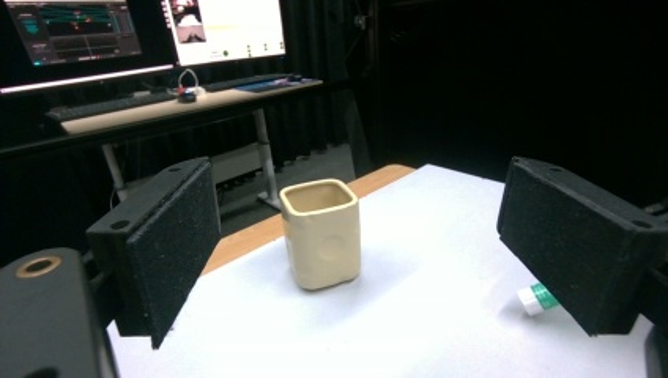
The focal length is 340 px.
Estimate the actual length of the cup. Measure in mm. 129 mm
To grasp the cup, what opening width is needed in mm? 86 mm
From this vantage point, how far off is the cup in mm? 374 mm
